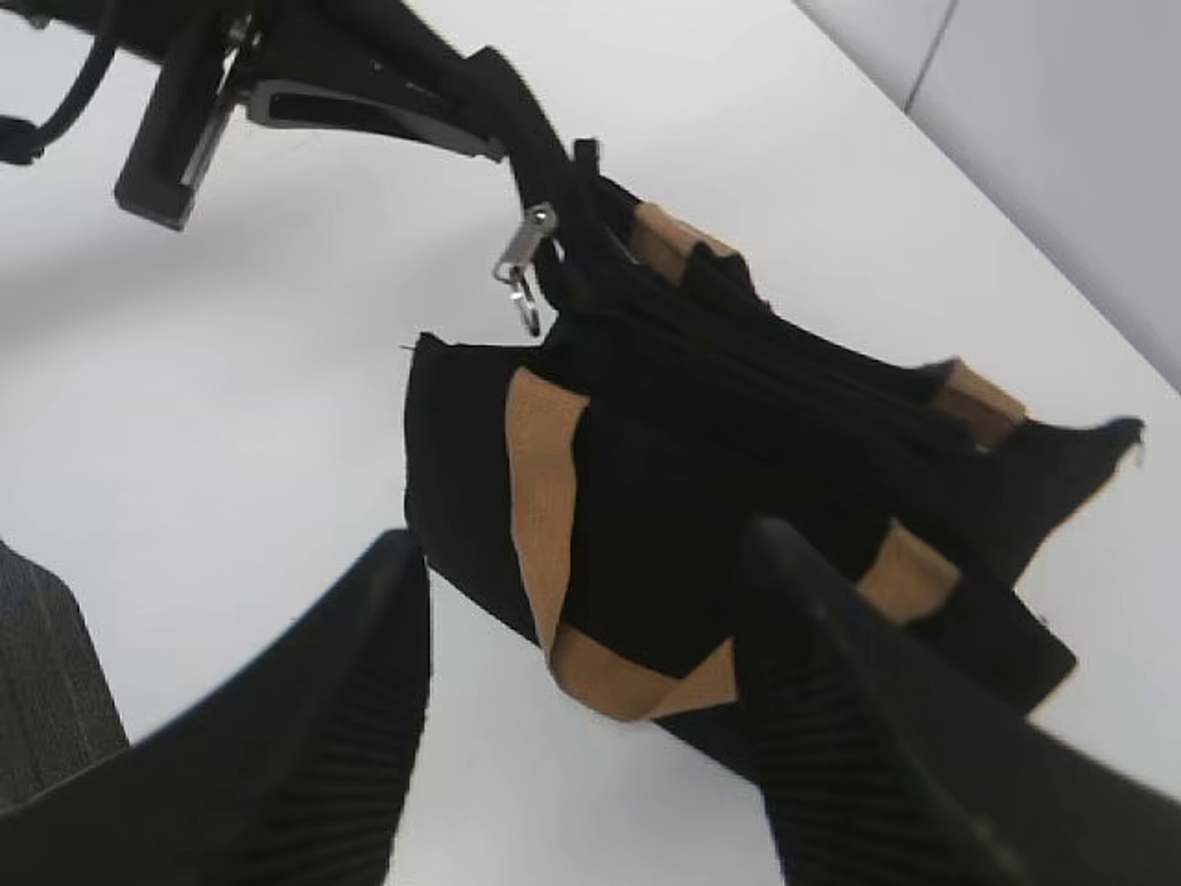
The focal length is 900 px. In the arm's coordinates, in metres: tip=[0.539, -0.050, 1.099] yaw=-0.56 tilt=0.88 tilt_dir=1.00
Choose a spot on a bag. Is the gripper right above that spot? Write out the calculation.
Bag: at (739, 425)
Where the gripper would land: (568, 775)
Error right in the image ≈ 0.053 m
Error up in the image ≈ 0.090 m
Image right, in the arm's axes = (cos(yaw), sin(yaw)) = (cos(-0.56), sin(-0.56)) = (0.847, -0.531)
Image up, in the arm's axes = (-sin(yaw), cos(yaw)) = (0.531, 0.847)
Move = error right × image right + error up × image up = 0.053 × (0.847, -0.531) + 0.090 × (0.531, 0.847) = (0.093, 0.048) m
Goal = tip + move = (0.539, -0.050) + (0.093, 0.048) = (0.632, -0.002) m
Length of the move = √(0.093² + 0.048²) = 0.105 m
Lined up (within 0.02 m)? 0.105 ≥ 0.02, so no
